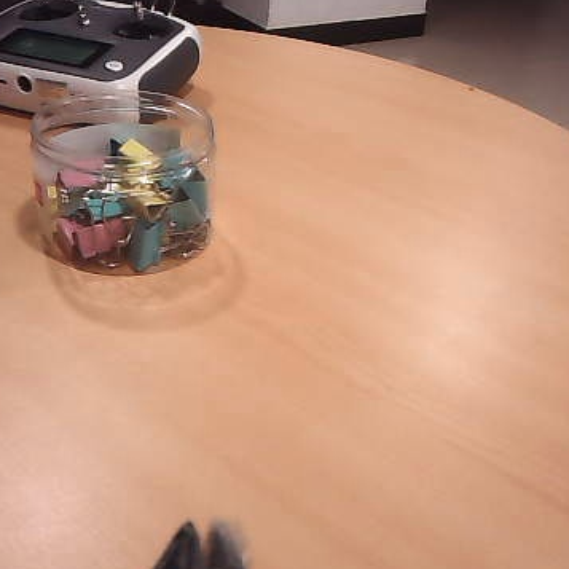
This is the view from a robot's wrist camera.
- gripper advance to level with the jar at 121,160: 27.3 centimetres
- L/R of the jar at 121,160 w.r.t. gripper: Left
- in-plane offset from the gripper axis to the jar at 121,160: Left: 6.8 centimetres, down: 6.7 centimetres
